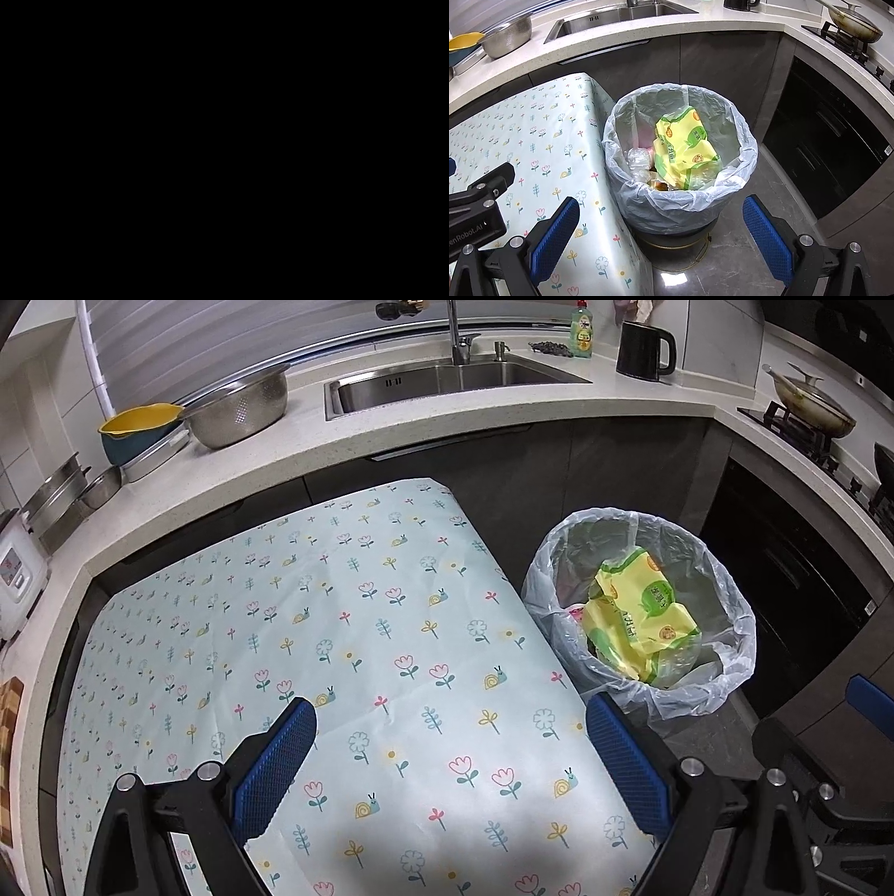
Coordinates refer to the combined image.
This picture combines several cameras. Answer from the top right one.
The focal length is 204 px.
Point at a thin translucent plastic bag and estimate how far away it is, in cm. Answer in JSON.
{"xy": [746, 149], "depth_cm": 30.0}
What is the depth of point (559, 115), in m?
0.380
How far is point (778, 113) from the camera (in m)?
0.948
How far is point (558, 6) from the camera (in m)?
0.811
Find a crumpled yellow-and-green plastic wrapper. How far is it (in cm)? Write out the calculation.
Location: (686, 149)
Opposite edges: (654, 167), (707, 140)
Size in pixels = √((707 − 654)² + (167 − 140)²) = 59 px
Physical size ≈ 11.6 cm
Depth = focal length × physical size ÷ size in pixels = 204 × 11.6 ÷ 59 = 40.1 cm
